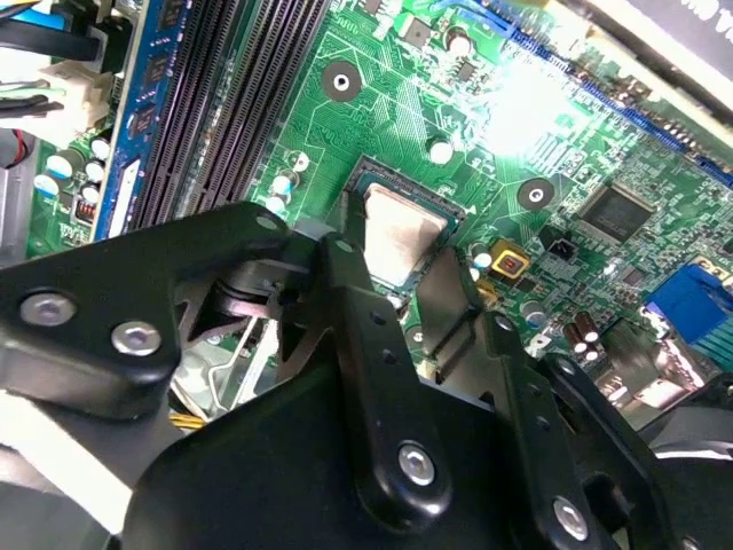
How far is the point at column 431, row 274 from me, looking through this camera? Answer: 6.3 inches.
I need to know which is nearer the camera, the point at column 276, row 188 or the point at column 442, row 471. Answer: The point at column 442, row 471.
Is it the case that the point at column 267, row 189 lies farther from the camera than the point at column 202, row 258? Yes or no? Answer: Yes.
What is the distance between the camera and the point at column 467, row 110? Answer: 5.6 inches.
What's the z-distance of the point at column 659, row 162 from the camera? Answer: 5.8 inches.
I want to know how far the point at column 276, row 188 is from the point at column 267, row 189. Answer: 0.5 inches.
